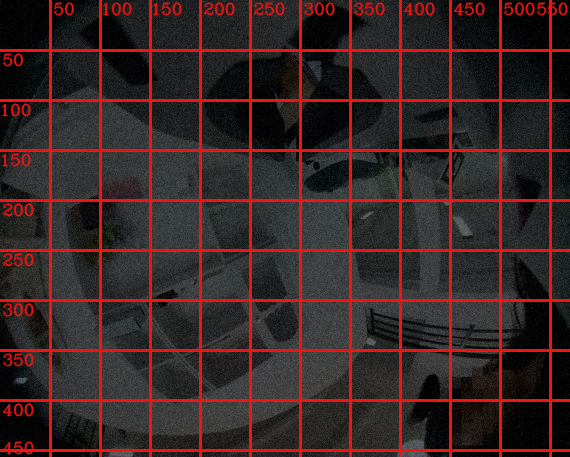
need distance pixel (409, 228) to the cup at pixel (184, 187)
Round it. The distance is about 460 cm.
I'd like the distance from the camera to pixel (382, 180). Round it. 547 cm.
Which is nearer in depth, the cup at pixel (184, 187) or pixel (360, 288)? Going with the cup at pixel (184, 187).
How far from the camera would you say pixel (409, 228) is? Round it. Its depth is about 295 cm.
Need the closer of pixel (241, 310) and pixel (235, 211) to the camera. The closer one is pixel (241, 310).
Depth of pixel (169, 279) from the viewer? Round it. It's 55 cm away.
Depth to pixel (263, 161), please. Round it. Somewhere near 101 cm.
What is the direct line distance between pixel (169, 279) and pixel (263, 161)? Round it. approx 101 cm
